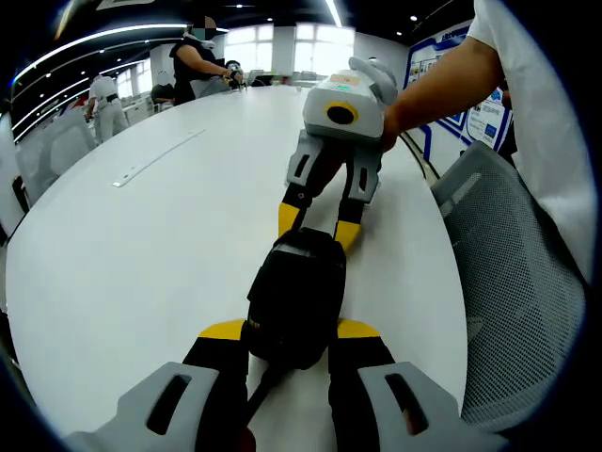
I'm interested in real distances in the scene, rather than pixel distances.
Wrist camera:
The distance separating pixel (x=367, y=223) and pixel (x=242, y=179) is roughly 20.2 centimeters.
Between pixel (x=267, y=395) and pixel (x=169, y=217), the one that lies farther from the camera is pixel (x=169, y=217).
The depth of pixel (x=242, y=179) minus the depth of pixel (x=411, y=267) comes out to 9.1 centimeters.
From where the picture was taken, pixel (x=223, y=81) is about 112.2 centimeters away.
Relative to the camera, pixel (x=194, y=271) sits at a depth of 18.1 centimeters.
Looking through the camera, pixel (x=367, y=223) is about 25.7 centimeters away.
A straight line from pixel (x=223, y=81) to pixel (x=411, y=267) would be 163.4 centimeters long.
